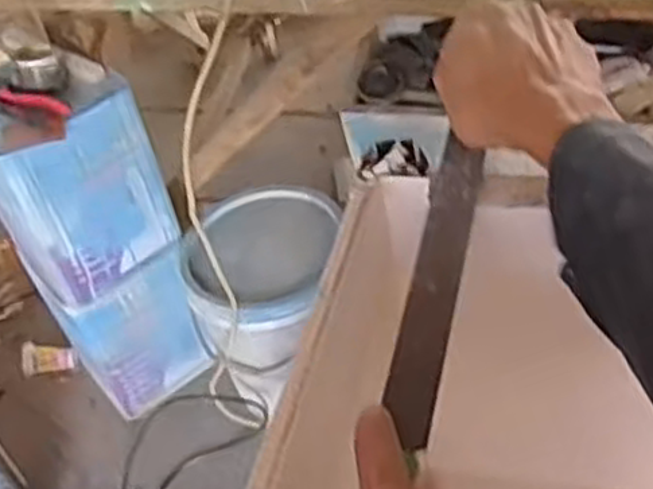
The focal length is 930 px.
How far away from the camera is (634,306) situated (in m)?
0.37

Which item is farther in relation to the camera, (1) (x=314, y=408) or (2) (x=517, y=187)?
(2) (x=517, y=187)

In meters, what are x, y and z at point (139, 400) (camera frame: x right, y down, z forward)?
(-0.352, 0.295, 1.807)

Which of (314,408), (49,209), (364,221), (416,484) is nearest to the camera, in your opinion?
(416,484)

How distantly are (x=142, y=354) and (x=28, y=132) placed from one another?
51.0 cm

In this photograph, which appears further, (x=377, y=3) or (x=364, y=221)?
(x=377, y=3)

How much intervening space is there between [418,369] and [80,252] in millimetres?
1205

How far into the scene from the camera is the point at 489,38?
1.580ft

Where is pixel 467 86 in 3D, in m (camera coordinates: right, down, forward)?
(0.075, -0.084, 0.486)

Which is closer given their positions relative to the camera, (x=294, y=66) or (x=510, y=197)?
(x=510, y=197)

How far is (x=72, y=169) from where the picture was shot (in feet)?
4.71

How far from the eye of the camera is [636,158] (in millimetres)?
400

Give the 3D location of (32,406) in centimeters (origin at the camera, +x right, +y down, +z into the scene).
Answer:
(-57.4, 31.6, 189.4)

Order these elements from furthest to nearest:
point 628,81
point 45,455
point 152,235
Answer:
point 45,455
point 152,235
point 628,81

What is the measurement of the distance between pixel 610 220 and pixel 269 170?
184.4cm

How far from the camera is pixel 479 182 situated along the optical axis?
1.615 ft

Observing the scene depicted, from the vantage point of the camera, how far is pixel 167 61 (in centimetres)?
236.5

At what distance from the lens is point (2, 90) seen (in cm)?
140.9

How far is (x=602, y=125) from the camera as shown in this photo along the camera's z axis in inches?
16.58

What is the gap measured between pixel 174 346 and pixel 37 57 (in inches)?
23.21

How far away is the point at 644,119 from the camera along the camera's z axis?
1272 millimetres

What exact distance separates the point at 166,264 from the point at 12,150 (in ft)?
1.20

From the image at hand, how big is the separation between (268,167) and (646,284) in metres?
1.88
